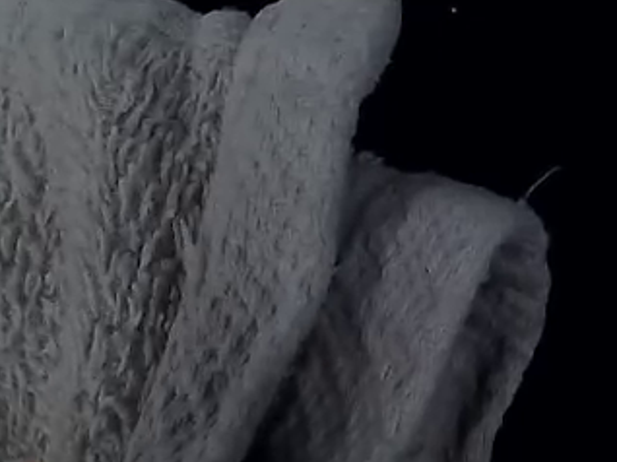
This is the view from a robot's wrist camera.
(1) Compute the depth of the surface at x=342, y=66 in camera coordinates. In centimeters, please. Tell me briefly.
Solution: About 10.0 centimeters from the camera.
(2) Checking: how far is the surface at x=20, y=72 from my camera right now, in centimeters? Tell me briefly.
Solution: It's 11.9 centimeters away.
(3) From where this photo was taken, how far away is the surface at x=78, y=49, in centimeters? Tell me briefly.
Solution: Depth: 11.4 centimeters.
